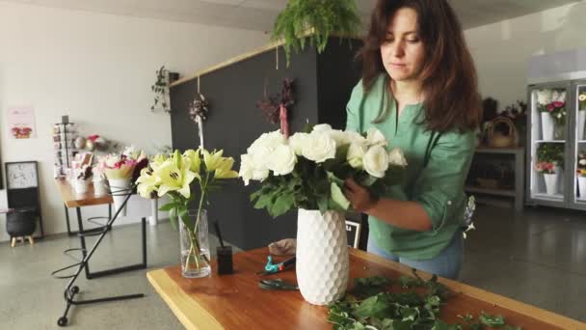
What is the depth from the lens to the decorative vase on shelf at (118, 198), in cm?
278.7
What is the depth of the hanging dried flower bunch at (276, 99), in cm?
314.5
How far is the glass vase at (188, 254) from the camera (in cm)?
119.4
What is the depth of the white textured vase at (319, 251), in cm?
95.2
